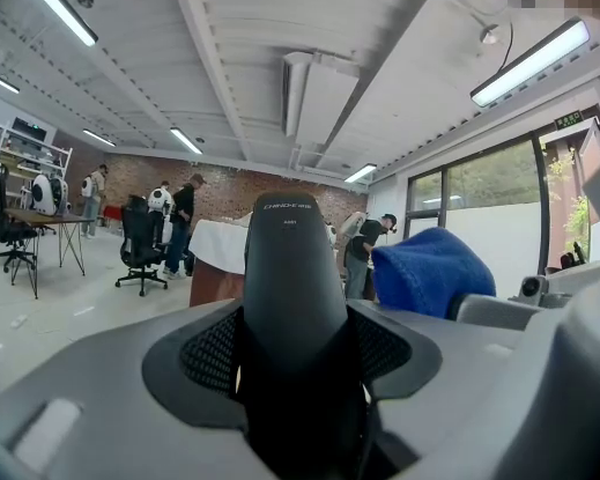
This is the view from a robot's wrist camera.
Let me know the depth of point <263, 159>. In feet, please. Round it. Number only.
Answer:
13
camera distance: point <370, 274> less than the handset at <293, 309>? Write 1 for yes and 0 for no.
Answer:
0
how far away is point <342, 137> from the handset at <293, 309>
In feet, please. Round it. Number only.
Answer:
11
Tell which is farther away: point <186, 95> or point <289, 241>.
Answer:
point <186, 95>
Which one is deeper in the image, point <342, 137> or point <354, 227>?
Answer:
point <342, 137>
what is distance of point <449, 175> to the camera
In feet, please. Round it. Number only.
Answer:
8
